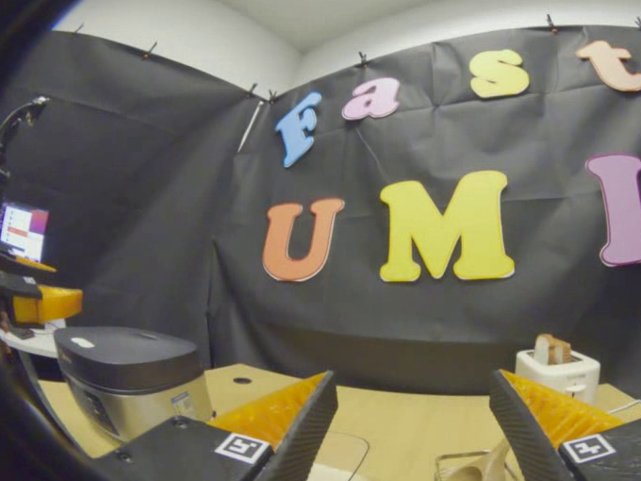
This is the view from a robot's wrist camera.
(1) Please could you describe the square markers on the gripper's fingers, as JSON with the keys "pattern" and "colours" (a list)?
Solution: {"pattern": "blocky square marker code", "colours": ["black", "white"]}
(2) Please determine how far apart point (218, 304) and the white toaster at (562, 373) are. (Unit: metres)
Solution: 1.226 m.
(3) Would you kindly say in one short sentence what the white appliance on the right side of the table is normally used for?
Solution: It is a toaster, normally used for toasting slices of bread.
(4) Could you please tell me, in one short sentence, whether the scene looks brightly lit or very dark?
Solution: The scene looks brightly lit enough to see the objects clearly.
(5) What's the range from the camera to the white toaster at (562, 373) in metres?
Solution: 0.331 m.
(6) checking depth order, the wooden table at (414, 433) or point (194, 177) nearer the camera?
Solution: The wooden table at (414, 433).
